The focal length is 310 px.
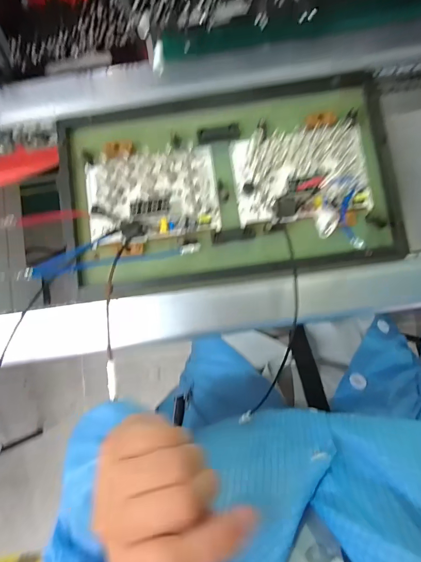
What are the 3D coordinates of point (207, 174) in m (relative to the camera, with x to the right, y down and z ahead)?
(-0.004, -0.114, 0.338)

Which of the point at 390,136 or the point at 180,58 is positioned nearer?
the point at 180,58

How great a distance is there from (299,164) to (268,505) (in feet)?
0.986

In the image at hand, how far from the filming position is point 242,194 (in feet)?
1.097

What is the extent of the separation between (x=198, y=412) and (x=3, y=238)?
39.2 centimetres

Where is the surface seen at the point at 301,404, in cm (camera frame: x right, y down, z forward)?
(10.8, 14.8, 37.5)

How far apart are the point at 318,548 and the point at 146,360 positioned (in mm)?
914

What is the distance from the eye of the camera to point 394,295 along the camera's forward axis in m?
0.397

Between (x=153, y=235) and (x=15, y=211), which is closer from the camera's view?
(x=153, y=235)

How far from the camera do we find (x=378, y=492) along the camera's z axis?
0.207m

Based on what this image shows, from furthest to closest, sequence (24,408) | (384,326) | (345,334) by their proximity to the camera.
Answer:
1. (24,408)
2. (384,326)
3. (345,334)

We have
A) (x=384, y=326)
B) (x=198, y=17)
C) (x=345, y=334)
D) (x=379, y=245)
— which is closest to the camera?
(x=198, y=17)

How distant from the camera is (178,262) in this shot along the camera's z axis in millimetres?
325

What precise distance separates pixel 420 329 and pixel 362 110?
3.258 ft

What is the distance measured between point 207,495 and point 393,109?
53.1cm

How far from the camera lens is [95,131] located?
0.343m

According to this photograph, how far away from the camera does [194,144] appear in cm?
33.5

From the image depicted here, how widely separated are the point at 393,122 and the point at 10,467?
57.84 inches

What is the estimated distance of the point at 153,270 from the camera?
0.322m

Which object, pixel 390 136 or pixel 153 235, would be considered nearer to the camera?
pixel 153 235

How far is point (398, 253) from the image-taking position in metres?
0.321

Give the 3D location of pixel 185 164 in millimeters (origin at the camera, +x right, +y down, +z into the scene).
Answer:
(-26, -126, 337)

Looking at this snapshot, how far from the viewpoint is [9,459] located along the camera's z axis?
1103mm
